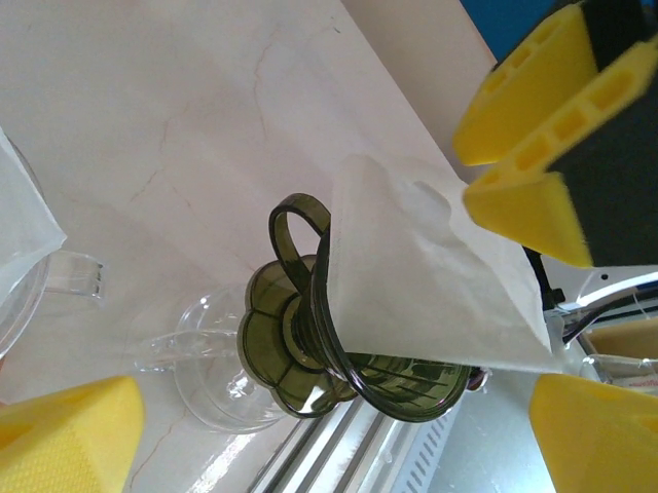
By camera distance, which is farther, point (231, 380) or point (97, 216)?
point (231, 380)

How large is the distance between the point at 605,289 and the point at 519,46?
0.266 metres

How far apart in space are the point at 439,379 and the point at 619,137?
141 millimetres

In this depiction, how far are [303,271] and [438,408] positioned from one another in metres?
0.094

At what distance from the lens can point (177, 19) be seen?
39.4 cm

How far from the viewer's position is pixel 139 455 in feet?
0.813

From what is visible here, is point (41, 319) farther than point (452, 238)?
Yes

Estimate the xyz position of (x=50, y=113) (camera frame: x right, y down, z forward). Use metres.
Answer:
(-0.199, -0.095, 0.286)

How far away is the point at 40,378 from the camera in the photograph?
23.1 cm

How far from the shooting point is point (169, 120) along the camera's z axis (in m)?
0.347

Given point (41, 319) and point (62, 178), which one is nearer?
point (41, 319)

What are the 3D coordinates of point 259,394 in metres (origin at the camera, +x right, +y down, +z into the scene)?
(-0.054, 0.116, 0.312)

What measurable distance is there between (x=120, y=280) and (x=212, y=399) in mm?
105

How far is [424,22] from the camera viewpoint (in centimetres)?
62.5

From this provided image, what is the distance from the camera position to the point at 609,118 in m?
0.095

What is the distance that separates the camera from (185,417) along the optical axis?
272mm

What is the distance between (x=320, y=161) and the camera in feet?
1.493

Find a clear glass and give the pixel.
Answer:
[207,381]
